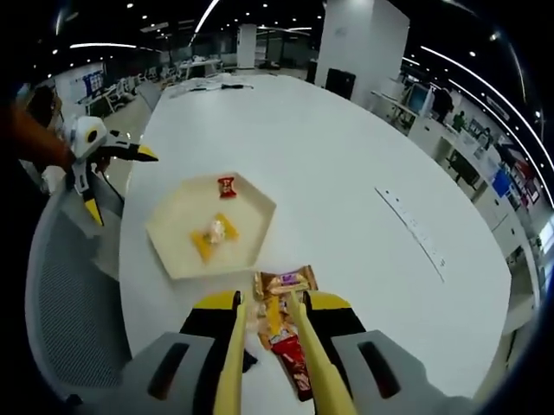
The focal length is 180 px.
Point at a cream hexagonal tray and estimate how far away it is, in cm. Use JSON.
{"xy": [173, 251], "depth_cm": 25.9}
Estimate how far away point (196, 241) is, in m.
0.260
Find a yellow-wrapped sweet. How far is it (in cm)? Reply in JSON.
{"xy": [213, 239], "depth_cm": 26.1}
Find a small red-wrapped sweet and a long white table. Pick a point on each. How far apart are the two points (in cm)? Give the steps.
Small red-wrapped sweet: pixel (227, 184), depth: about 33.6 cm
Long white table: pixel (346, 173), depth: about 43.4 cm
Gap in the image plane: about 27.8 cm
Depth gap = 43.4 - 33.6 = 9.8 cm
Total distance = sqrt(gap in the image plane^2 + depth gap^2) = sqrt(27.8^2 + 9.8^2) = 29.5 cm
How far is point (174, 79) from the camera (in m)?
3.840
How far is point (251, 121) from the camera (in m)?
0.585
